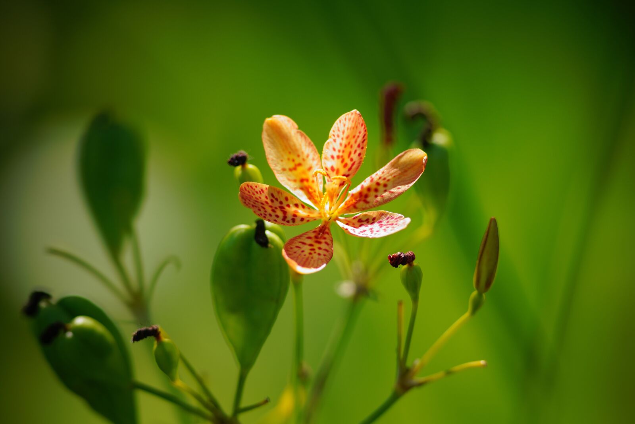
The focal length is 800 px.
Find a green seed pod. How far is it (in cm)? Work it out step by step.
Location: (249, 287)
Edges: (243, 371), (258, 220)
Size in pixels = √((258 - 243)² + (371 - 220)²) = 152 px
Actual size ≈ 3.6 cm
Distance = focal length · actual size / size in pixels = 800 · 3.6 / 152 = 18.9 cm
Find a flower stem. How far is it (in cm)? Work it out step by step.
Location: (89, 270)
Edges: (49, 247), (129, 302)
Size in pixels = √((129 - 49)² + (302 - 247)²) = 97 px
Actual size ≈ 2.9 cm
Distance = focal length · actual size / size in pixels = 800 · 2.9 / 97 = 23.9 cm
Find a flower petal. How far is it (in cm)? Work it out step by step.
Location: (292, 157)
Edges: (272, 116), (317, 206)
Size in pixels = √((317 - 272)² + (206 - 116)²) = 101 px
Actual size ≈ 2.5 cm
Distance = focal length · actual size / size in pixels = 800 · 2.5 / 101 = 19.8 cm
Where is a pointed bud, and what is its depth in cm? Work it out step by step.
Location: (487, 258)
Edges: (481, 292), (494, 217)
Size in pixels = √((494 - 481)² + (292 - 217)²) = 76 px
Actual size ≈ 1.8 cm
Distance = focal length · actual size / size in pixels = 800 · 1.8 / 76 = 18.9 cm
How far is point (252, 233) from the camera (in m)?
0.187
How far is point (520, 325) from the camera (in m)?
0.303
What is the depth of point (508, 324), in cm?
30.4
